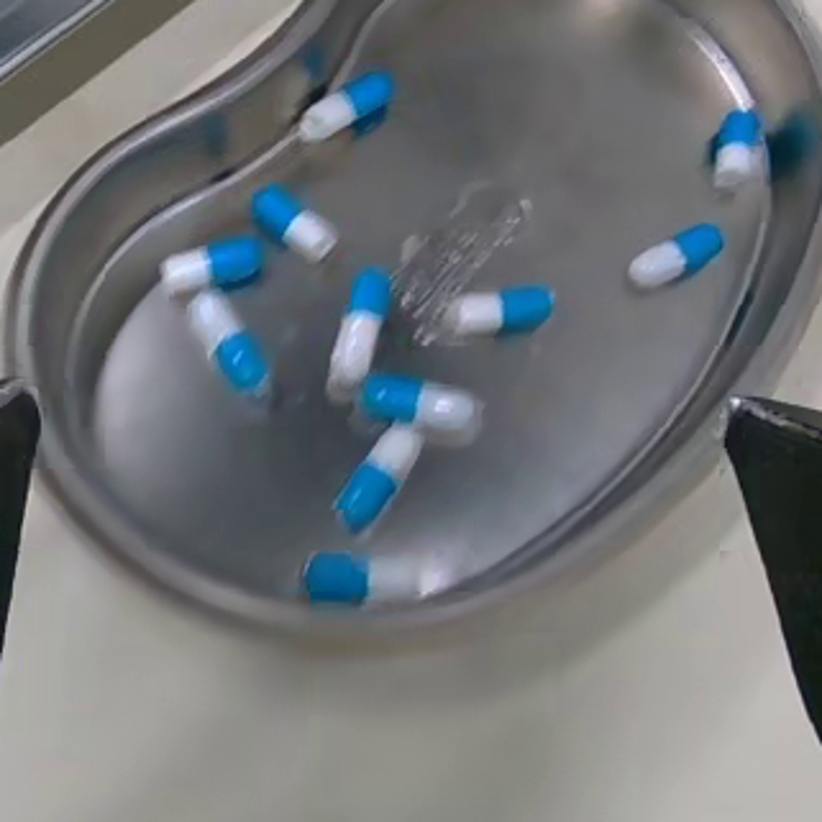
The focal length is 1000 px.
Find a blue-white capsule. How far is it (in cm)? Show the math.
Pixel: (677, 257)
Edges: (631, 280), (720, 236)
Apparent span = sqrt((720 - 631)^2 + (280 - 236)^2) = 99 px
Real span: about 1.9 cm
Distance from the camera = focal length * real span / apparent span = 1000 * 1.9 / 99 = 19.2 cm
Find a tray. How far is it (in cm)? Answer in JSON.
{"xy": [569, 26], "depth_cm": 22.3}
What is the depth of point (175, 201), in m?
0.193
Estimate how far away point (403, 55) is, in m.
0.213
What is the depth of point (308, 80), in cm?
20.0
